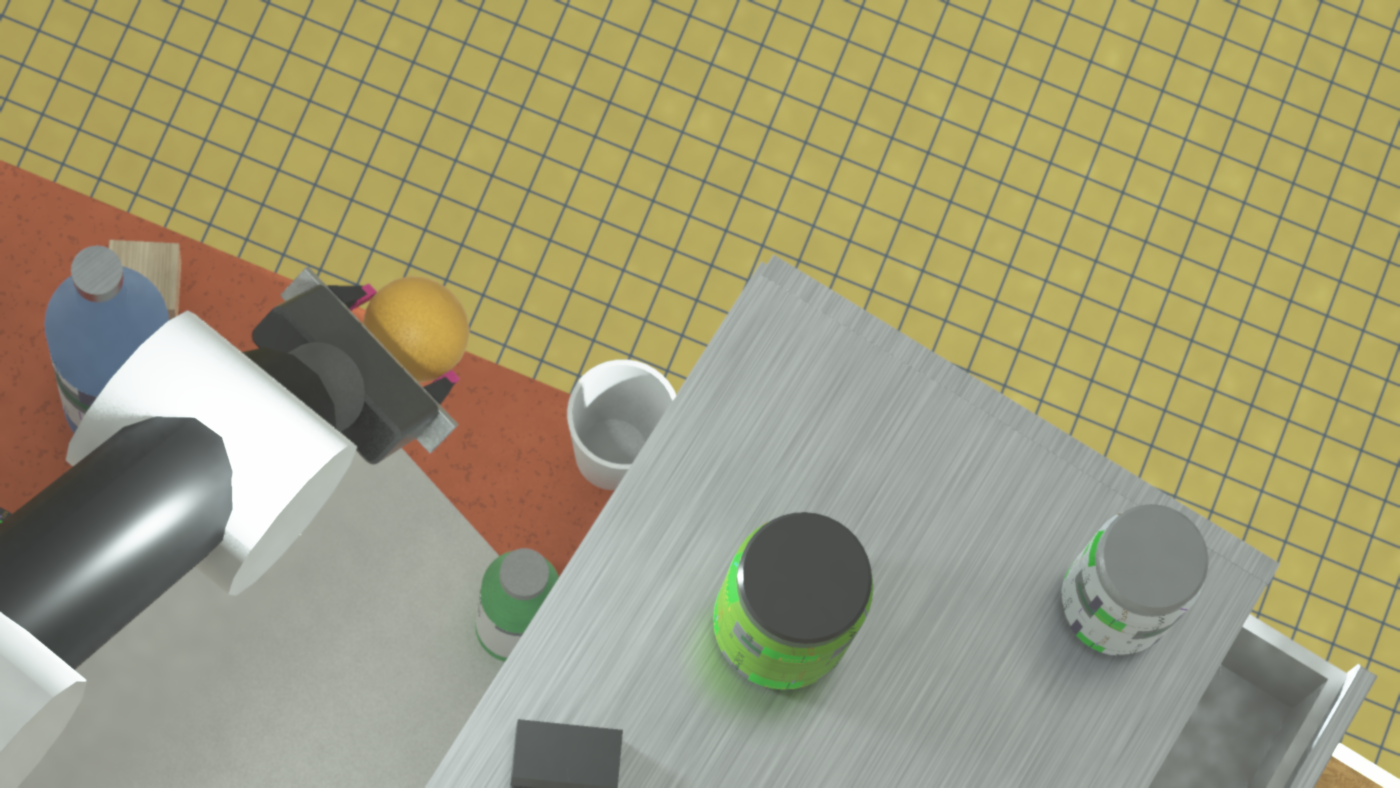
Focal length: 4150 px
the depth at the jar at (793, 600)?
about 2.08 m

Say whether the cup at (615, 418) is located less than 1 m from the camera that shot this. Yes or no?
no

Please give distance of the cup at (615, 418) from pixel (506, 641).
about 0.19 m

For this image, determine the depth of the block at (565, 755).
about 2.14 m

